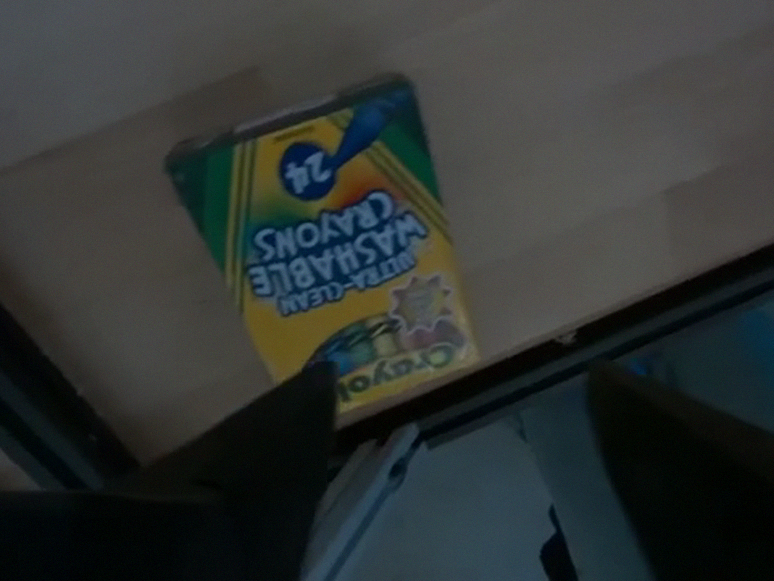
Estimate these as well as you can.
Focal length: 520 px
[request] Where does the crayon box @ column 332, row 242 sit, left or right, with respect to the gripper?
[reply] left
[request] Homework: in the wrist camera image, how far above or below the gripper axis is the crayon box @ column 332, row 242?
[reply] 0.016 m up
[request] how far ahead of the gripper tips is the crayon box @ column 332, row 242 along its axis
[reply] about 0.060 m
